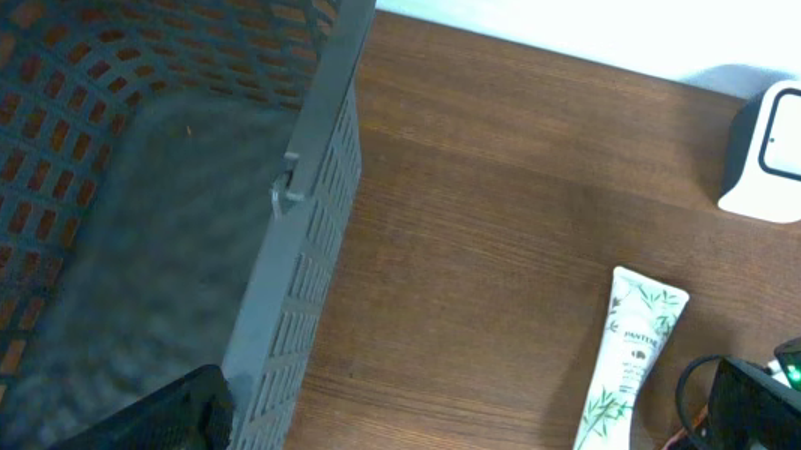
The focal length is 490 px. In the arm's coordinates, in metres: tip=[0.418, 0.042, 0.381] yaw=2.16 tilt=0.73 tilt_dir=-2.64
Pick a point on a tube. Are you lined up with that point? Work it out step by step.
Tube: at (647, 303)
Going straight down, the gripper lands at: (444, 360)
Error right in the picture: about 0.199 m
Error up in the picture: about 0.056 m
Picture right, in the arm's axes = (cos(yaw), sin(yaw)) = (cos(2.16), sin(2.16)) = (-0.556, 0.831)
Picture up, in the arm's axes = (-sin(yaw), cos(yaw)) = (-0.831, -0.556)
Move = error right * picture right + error up * picture up = 0.199 * (-0.556, 0.831) + 0.056 * (-0.831, -0.556) = (-0.157, 0.134) m
New position = tip + move = (0.418, 0.042) + (-0.157, 0.134) = (0.261, 0.176) m
Distance to move = sqrt((-0.157)^2 + 0.134^2) = 0.206 m
Lined up (within 0.02 m)? 0.206 >= 0.02, so no
